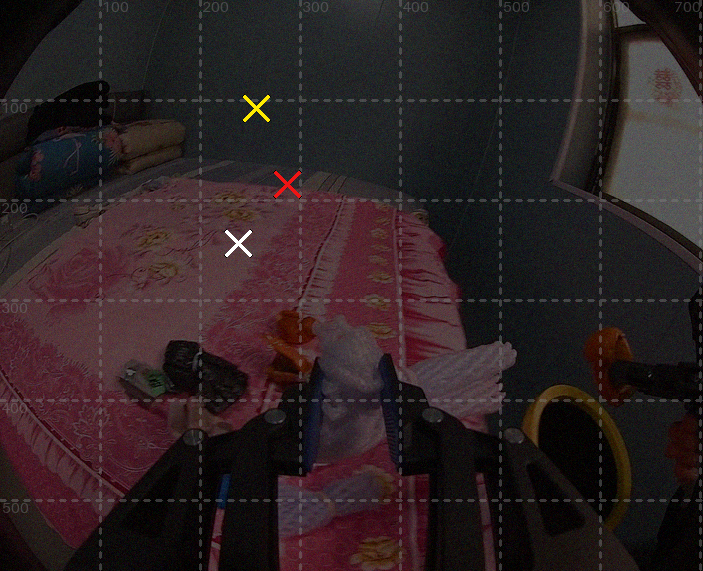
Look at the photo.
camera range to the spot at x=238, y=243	24 inches
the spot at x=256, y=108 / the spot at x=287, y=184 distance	31 inches
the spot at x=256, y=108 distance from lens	55 inches
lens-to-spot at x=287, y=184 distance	48 inches
